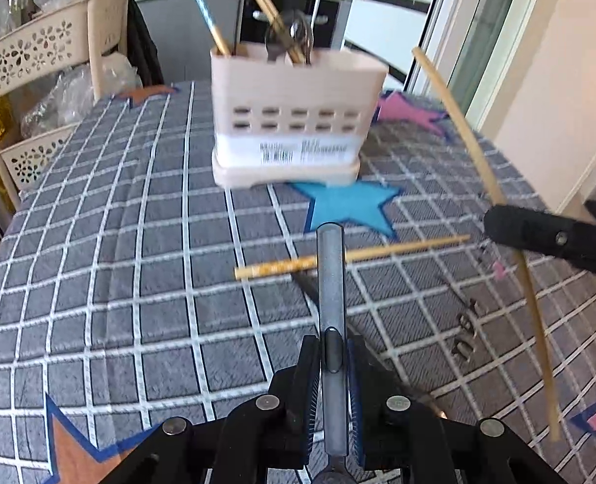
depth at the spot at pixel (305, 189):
0.31 m
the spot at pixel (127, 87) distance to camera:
0.55 m
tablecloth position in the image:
(135, 275)
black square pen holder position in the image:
Black square pen holder not visible
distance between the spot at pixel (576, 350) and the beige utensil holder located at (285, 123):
0.37 m
